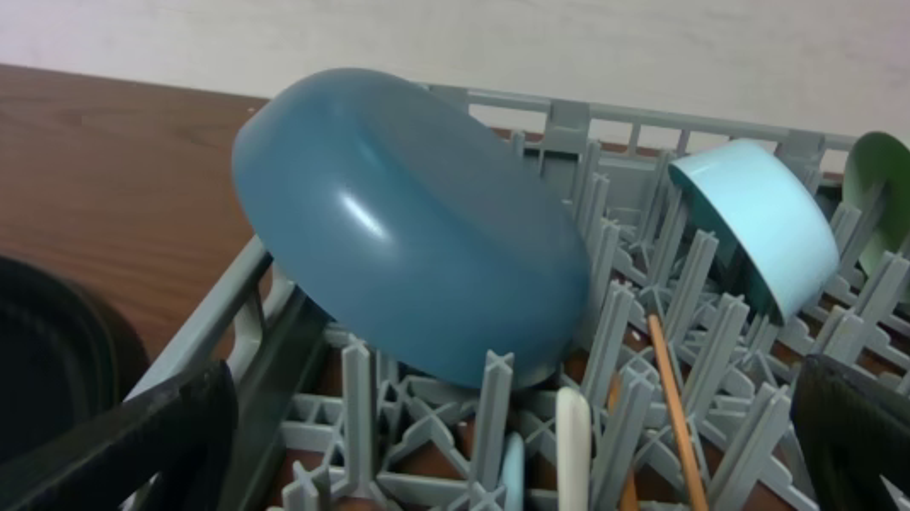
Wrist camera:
> Does the TCP fall short of the large blue dish at (421, 235) after 6.8 cm along its heading?
yes
> Moving forward 20 cm along where it's aimed, does the hand stay short of the white plastic utensil at (573, 409)?
no
> how far left or right do the fingers have to go to be in line with the large blue dish at (421, 235)
(Unit: centimeters)
I'd say 3.5 cm to the left.
> What planar nudge makes the fingers point straight at the white plastic utensil at (573, 409)? (Unit: centimeters)
Slide 2.8 cm to the right and 13.1 cm down.
